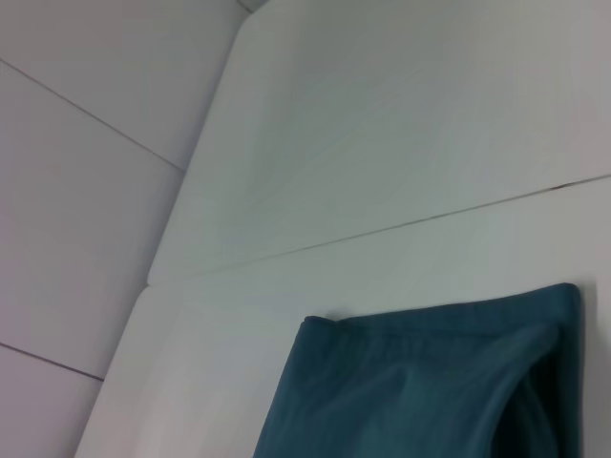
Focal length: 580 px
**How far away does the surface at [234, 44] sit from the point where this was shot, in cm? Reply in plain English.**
Looking through the camera, the surface at [234, 44] is about 114.5 centimetres away.

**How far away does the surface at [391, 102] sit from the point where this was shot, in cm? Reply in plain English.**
Looking through the camera, the surface at [391, 102] is about 64.6 centimetres away.

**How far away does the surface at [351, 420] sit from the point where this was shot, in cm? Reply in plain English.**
Looking through the camera, the surface at [351, 420] is about 47.3 centimetres away.

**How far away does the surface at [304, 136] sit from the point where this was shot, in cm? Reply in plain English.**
Looking through the camera, the surface at [304, 136] is about 76.3 centimetres away.

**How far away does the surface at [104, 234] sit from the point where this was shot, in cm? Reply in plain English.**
Looking through the camera, the surface at [104, 234] is about 93.0 centimetres away.

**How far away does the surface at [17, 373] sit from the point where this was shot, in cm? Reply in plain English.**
Looking through the camera, the surface at [17, 373] is about 82.7 centimetres away.

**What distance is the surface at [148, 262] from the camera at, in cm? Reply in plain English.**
The distance between the lens and the surface at [148, 262] is 96.6 centimetres.

